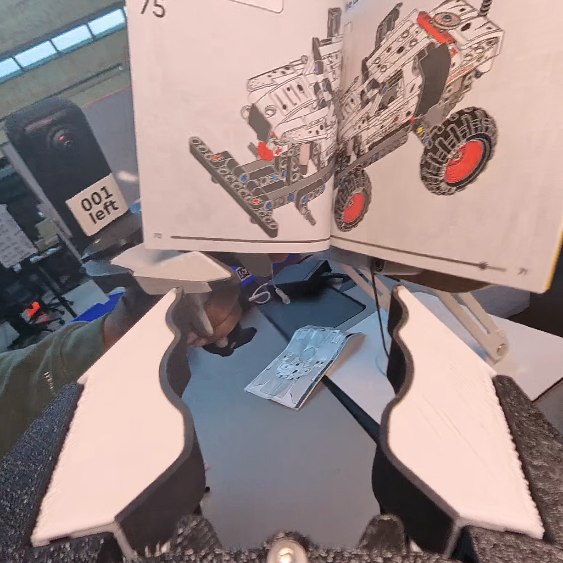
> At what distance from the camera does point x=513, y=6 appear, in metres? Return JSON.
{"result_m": 0.144}
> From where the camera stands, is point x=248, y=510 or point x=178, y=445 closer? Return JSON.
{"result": "point x=178, y=445"}
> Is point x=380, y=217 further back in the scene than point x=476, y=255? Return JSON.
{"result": true}
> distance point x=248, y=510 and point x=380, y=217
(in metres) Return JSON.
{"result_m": 0.260}
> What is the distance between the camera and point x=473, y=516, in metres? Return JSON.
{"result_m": 0.056}
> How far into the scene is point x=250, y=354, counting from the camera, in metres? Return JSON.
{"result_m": 0.531}
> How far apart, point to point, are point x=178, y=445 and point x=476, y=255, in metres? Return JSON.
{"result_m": 0.146}
